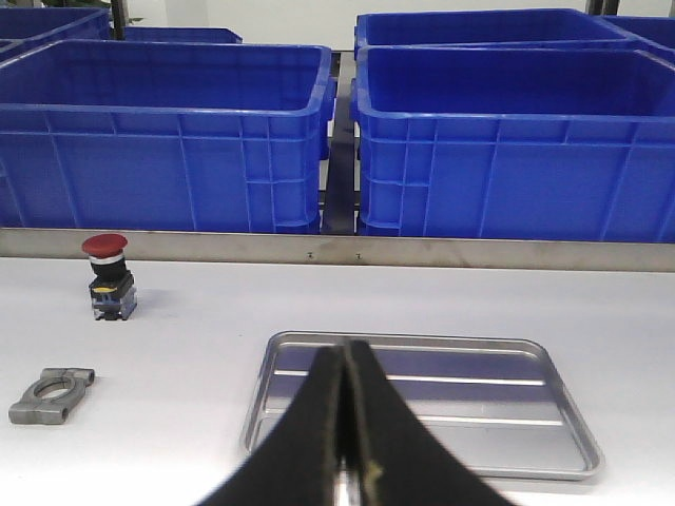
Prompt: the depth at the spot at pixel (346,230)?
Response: About 60.0 centimetres from the camera.

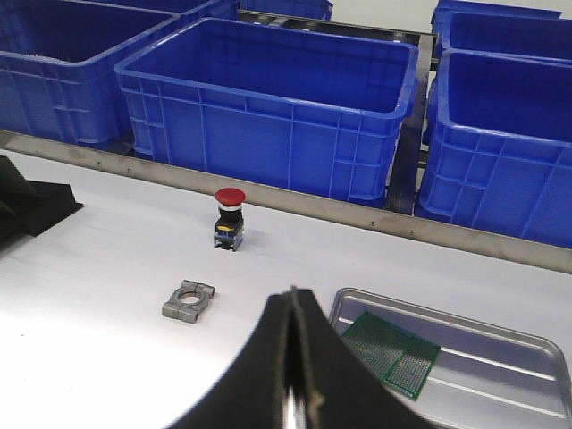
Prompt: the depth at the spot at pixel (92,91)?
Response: About 68.4 centimetres from the camera.

